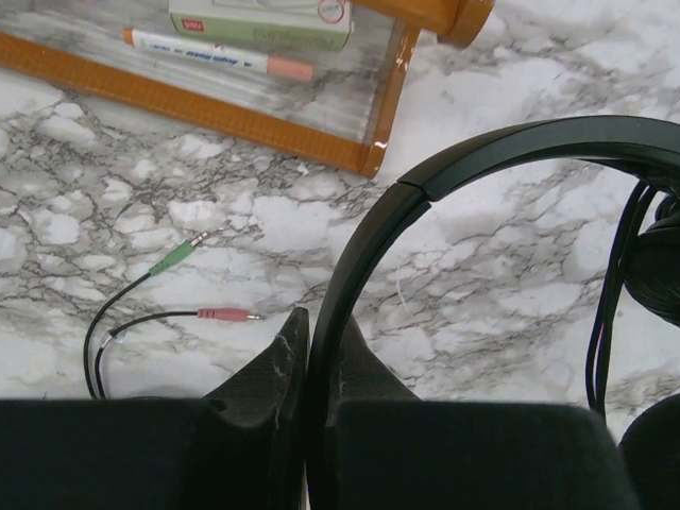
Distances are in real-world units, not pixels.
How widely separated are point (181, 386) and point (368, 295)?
0.152 metres

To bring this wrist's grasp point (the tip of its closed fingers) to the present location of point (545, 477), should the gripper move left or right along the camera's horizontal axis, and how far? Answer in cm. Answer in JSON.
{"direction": "right", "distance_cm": 1.8}

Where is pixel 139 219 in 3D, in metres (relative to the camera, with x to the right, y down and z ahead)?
(-0.141, -0.025, 0.326)

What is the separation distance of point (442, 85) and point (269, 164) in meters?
0.150

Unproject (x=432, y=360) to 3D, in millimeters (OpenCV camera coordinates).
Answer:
(74, 84, 365)

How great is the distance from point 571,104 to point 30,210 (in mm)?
421

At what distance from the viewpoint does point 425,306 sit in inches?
14.28

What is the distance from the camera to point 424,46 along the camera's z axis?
359mm

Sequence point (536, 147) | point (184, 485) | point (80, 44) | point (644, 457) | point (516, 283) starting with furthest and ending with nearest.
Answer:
point (516, 283) → point (80, 44) → point (644, 457) → point (536, 147) → point (184, 485)

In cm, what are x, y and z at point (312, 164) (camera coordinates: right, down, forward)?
(-2.0, -6.8, 34.6)

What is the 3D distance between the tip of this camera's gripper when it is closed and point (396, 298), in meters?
0.216

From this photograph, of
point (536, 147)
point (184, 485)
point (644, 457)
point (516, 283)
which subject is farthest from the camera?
point (516, 283)

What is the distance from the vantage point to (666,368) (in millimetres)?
402

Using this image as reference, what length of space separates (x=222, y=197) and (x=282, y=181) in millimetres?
45

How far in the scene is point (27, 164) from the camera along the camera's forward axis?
31.3 centimetres

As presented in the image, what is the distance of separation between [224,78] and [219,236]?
0.110 metres

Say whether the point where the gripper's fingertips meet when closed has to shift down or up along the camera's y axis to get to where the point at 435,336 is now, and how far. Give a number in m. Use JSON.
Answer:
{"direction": "down", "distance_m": 0.044}

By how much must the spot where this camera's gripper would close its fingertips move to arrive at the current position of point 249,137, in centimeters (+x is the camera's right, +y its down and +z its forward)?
(-5.7, -10.0, 16.6)

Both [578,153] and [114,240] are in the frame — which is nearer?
[578,153]

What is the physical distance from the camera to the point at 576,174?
1.254 feet

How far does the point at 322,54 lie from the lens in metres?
0.339

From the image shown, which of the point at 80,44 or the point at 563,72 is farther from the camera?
the point at 563,72

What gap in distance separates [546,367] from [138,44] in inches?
15.39

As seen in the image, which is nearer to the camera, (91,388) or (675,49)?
(91,388)

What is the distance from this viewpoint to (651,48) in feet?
1.286

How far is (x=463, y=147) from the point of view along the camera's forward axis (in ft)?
0.324

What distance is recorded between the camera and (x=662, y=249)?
0.124m
